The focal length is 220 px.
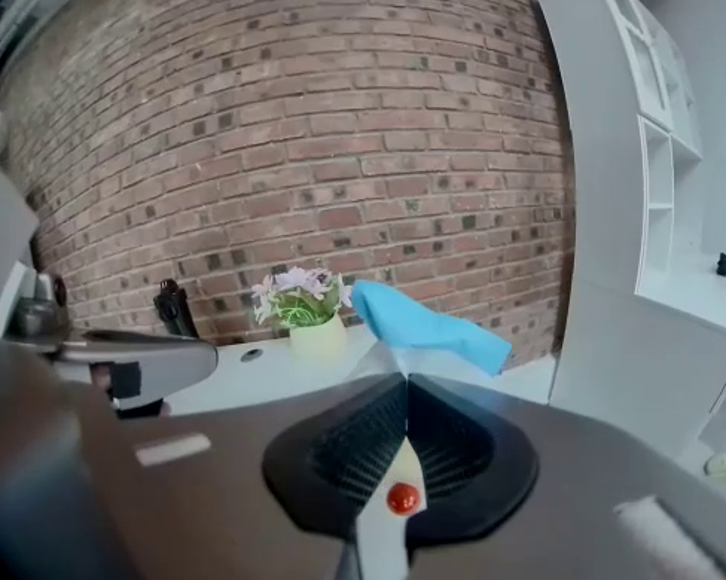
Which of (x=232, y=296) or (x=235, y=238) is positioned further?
(x=232, y=296)

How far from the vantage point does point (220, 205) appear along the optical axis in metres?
0.514

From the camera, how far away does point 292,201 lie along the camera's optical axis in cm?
52.2

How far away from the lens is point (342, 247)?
566 millimetres

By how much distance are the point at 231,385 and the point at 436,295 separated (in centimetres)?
55.4

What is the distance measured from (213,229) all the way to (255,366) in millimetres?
350

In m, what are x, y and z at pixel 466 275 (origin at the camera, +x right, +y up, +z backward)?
(0.303, 0.039, -0.611)

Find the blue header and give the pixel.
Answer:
[427,323]

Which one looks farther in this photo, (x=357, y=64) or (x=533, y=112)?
(x=533, y=112)

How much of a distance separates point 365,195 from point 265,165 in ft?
0.842

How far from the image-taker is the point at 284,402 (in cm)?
7.8

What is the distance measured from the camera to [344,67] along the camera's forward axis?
1.349 feet

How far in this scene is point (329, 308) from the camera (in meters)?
0.476

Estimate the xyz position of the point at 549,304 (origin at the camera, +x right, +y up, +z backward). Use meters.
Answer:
(0.702, -0.072, -0.672)

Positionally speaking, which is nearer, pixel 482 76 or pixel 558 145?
pixel 482 76

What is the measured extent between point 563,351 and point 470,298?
0.509 meters

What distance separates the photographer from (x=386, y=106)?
451 millimetres

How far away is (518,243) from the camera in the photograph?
1.927ft
